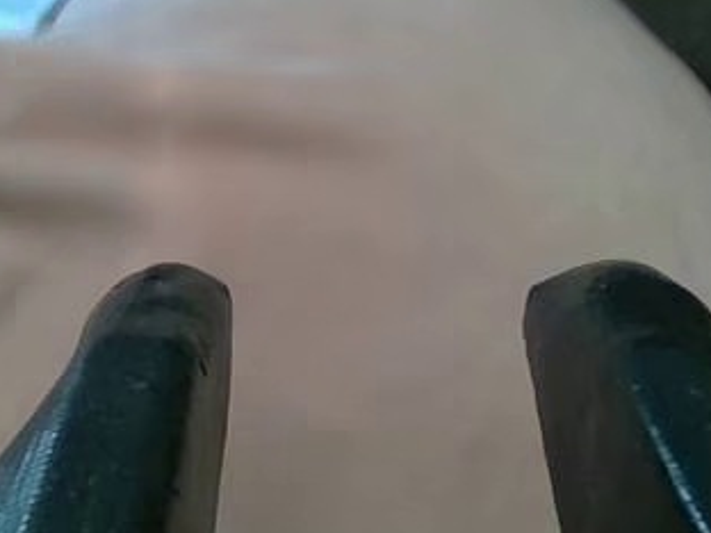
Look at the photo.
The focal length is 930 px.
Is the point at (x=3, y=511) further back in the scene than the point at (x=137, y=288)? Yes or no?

no

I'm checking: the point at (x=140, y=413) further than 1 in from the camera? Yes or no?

yes

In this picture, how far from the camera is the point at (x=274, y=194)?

7.6 in

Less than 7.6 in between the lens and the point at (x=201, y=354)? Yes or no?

yes

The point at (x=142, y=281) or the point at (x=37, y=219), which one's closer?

the point at (x=142, y=281)

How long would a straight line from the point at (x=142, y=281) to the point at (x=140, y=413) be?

1.0 in

